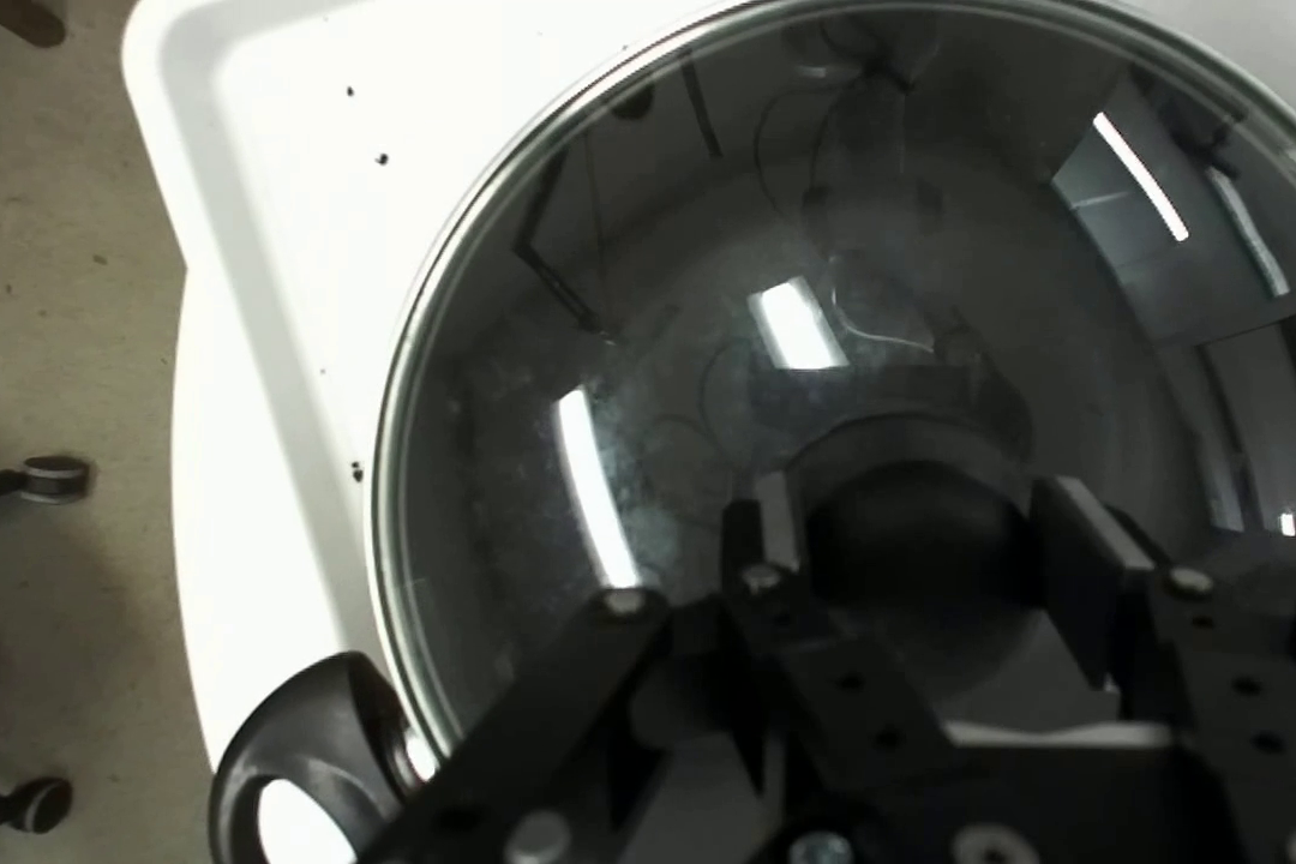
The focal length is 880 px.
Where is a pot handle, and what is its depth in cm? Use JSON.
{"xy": [307, 725], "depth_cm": 22.9}
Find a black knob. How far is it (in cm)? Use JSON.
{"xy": [921, 539], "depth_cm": 15.9}
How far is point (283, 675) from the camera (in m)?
0.334
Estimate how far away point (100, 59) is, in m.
1.097
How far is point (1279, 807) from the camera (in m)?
0.077
